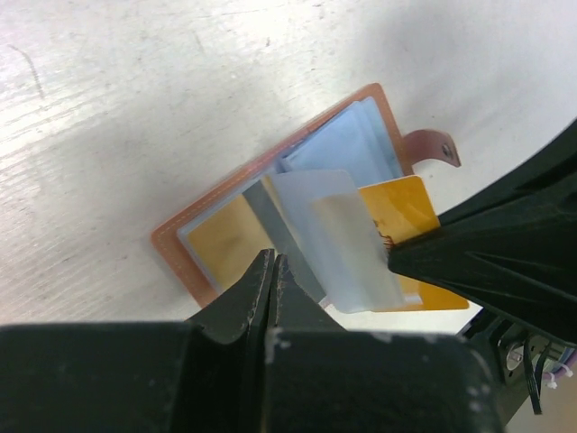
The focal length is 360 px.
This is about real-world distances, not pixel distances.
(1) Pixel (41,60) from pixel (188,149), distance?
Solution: 0.065 metres
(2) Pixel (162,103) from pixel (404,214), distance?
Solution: 0.118 metres
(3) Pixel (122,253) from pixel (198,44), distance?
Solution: 0.102 metres
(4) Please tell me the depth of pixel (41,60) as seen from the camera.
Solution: 0.136 metres
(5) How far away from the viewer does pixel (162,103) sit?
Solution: 0.160 metres
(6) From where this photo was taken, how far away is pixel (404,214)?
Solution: 0.152 metres
